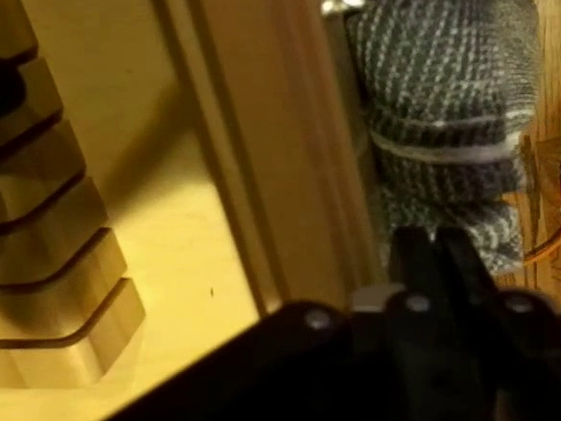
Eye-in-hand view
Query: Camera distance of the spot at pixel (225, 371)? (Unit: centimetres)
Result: Its depth is about 10.6 cm.
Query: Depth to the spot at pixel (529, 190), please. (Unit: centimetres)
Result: The depth is 108.2 cm.
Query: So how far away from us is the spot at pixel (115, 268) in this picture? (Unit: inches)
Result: That's 9.1 in.
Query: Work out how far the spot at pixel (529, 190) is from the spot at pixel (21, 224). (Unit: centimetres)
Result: Close to 99.9 cm.
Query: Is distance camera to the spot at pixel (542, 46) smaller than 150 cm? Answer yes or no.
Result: Yes.
